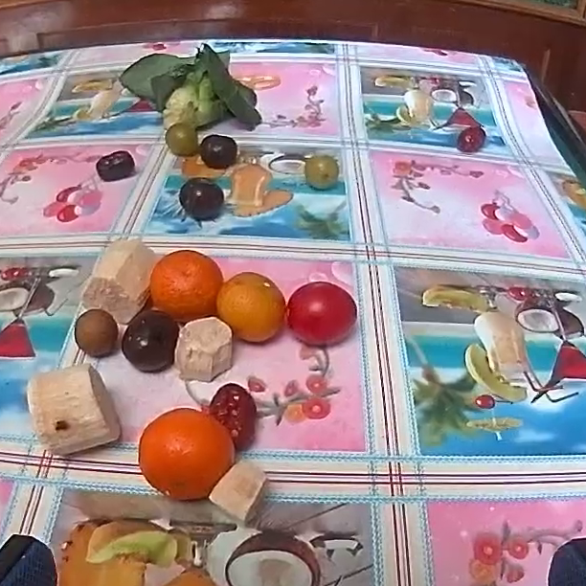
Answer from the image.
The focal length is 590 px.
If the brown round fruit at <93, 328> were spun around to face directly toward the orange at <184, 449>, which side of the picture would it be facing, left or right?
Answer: right
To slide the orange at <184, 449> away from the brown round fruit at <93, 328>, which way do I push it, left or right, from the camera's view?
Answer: right
